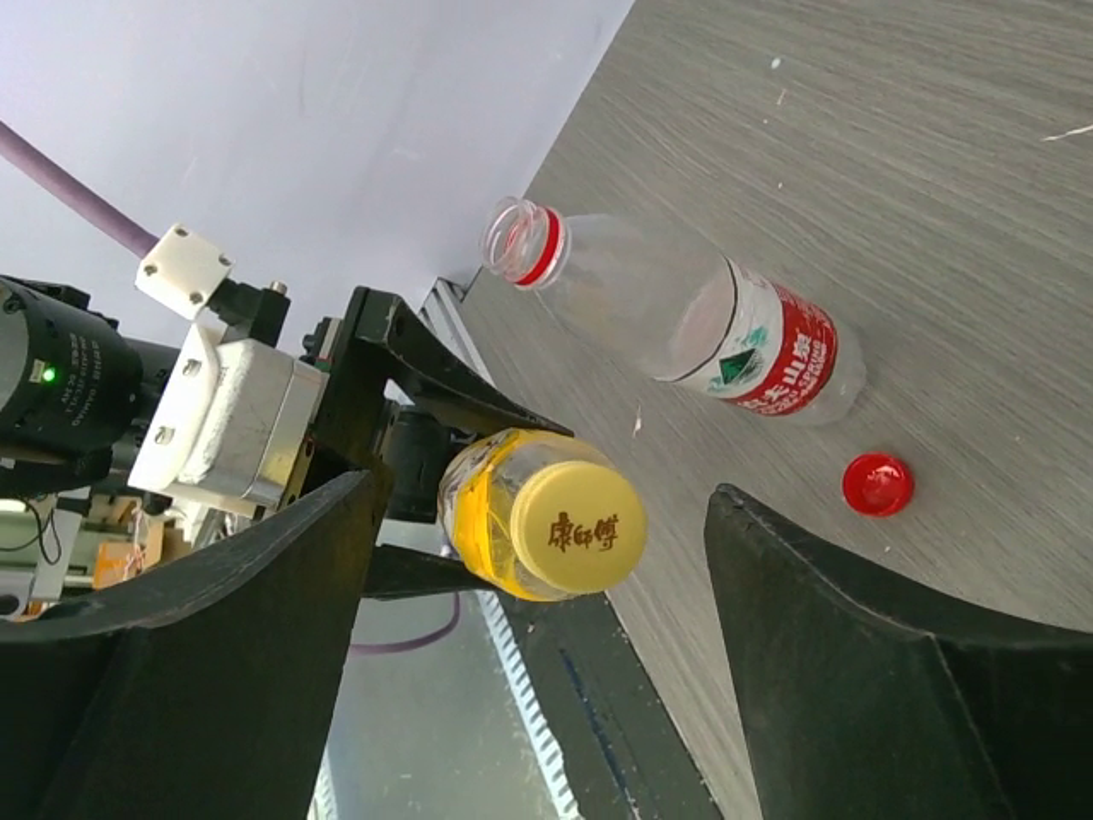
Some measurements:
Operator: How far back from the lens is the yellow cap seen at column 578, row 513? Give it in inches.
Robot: 5.9
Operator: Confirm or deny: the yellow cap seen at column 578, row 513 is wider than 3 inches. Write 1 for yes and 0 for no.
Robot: 0
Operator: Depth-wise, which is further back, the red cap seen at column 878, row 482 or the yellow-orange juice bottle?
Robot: red cap
